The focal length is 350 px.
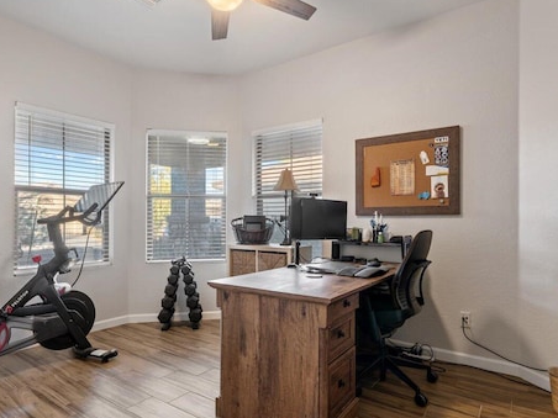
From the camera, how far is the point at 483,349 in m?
2.75

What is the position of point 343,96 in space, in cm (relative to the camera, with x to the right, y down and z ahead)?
(65, -112, 354)

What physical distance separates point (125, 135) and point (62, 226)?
48.7 inches

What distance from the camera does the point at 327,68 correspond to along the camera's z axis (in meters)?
3.67

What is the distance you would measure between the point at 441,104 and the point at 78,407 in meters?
3.52

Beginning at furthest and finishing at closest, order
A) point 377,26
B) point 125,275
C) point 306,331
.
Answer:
point 125,275 → point 377,26 → point 306,331

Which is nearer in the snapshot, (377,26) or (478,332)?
(478,332)

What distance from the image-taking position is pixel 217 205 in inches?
168

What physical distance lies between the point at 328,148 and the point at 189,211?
1834 millimetres

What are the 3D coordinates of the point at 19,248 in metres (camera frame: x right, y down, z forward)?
(-2.39, 0.37, 3.12)

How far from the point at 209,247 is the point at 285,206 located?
3.60 feet

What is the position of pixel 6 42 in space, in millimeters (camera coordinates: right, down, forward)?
(-2398, -1460, 3085)

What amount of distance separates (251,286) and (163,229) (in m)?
2.57

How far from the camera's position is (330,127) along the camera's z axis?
361 centimetres

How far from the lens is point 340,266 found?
2597 mm

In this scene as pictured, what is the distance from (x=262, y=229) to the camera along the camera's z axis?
362 centimetres

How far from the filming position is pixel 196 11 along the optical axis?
3030 mm

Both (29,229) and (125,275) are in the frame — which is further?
(125,275)

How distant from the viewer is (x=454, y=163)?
2916mm

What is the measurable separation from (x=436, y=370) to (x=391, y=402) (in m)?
0.70

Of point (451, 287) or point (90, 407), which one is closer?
point (90, 407)

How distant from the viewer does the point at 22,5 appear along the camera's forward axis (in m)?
2.92

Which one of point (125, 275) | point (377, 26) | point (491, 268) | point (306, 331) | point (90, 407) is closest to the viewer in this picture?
point (306, 331)
